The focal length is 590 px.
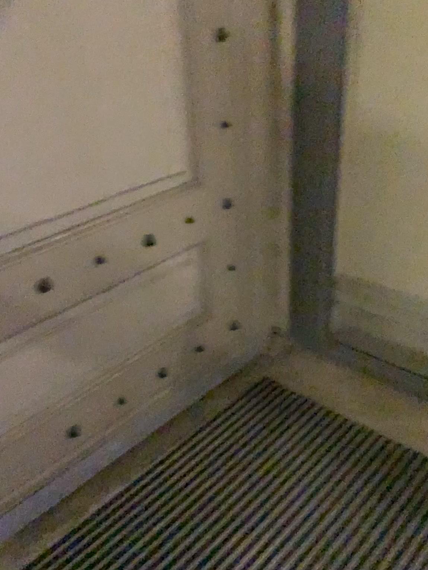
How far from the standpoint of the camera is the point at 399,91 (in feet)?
6.69

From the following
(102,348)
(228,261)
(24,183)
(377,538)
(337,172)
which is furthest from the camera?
(337,172)

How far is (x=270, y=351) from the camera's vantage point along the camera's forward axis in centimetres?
241

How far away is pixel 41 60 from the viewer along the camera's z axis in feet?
4.53

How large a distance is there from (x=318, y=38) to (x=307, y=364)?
1.20 meters

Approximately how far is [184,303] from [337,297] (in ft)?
2.66

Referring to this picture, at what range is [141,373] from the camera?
197 centimetres

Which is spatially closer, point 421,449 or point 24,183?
point 24,183

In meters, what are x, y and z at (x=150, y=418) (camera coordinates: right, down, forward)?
(-0.22, 0.46, 2.03)

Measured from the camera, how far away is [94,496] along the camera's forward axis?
5.99 ft

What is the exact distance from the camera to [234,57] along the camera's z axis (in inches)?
71.1

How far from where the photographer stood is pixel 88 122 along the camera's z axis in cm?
153

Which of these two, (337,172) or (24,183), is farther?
(337,172)

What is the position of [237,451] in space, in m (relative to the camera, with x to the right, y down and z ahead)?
(0.08, 0.55, 1.97)

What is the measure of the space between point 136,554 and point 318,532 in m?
0.51

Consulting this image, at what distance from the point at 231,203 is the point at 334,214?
58 cm

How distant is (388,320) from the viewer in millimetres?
2397

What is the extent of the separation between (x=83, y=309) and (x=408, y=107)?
4.24 feet

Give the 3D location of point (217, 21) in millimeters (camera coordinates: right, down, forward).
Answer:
(10, -771, 1727)

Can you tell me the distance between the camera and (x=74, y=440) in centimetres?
182

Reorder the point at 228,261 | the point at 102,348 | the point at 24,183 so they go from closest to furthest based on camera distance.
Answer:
1. the point at 24,183
2. the point at 102,348
3. the point at 228,261

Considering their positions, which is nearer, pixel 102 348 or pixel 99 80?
pixel 99 80

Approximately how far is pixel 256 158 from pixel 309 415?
92 centimetres
